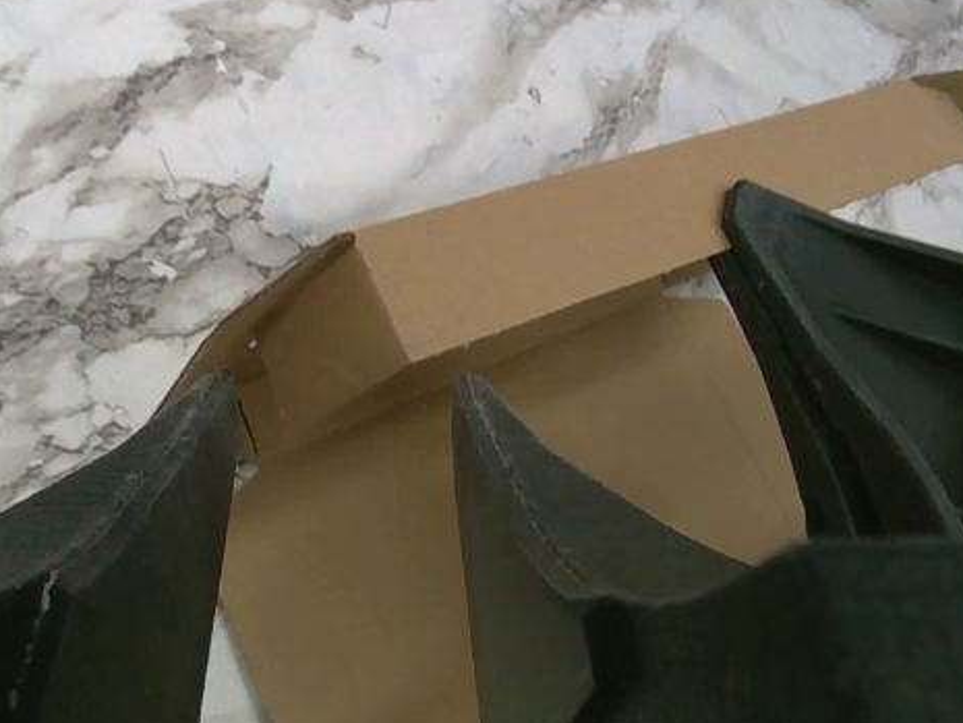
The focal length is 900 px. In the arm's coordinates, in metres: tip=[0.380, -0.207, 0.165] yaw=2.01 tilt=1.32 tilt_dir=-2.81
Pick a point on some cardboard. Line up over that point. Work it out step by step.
Cardboard: at (502, 286)
Spot straight below the gripper: (181, 530)
Error right in the picture: about 0.039 m
Error up in the picture: about 0.032 m
Picture right, in the arm's axes = (cos(yaw), sin(yaw)) = (cos(2.01), sin(2.01)) = (-0.425, 0.905)
Picture up, in the arm's axes = (-sin(yaw), cos(yaw)) = (-0.905, -0.425)
Move = error right * picture right + error up * picture up = 0.039 * (-0.425, 0.905) + 0.032 * (-0.905, -0.425) = (-0.046, 0.022) m
New position = tip + move = (0.380, -0.207) + (-0.046, 0.022) = (0.334, -0.185) m
Length of the move = sqrt((-0.046)^2 + 0.022^2) = 0.051 m
Lined up to begin with (within 0.02 m)? 0.051 >= 0.02, so no
